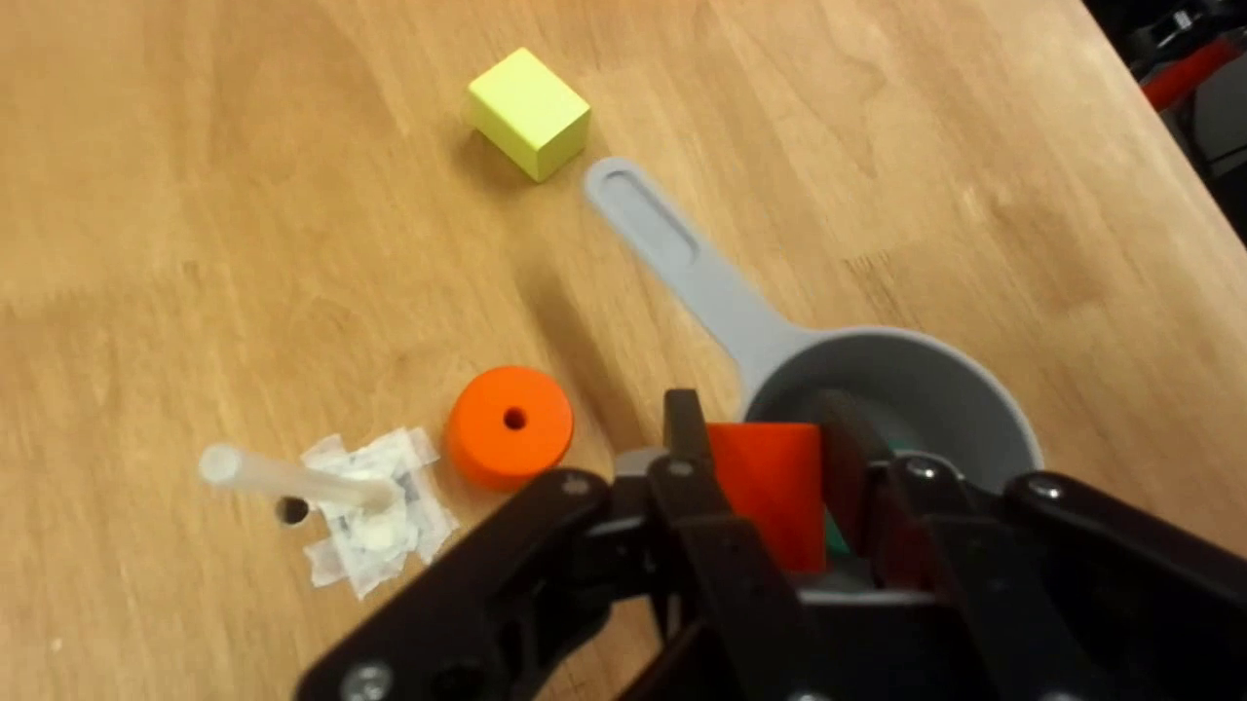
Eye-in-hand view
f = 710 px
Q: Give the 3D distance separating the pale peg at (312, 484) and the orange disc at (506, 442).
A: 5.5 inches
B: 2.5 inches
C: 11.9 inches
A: B
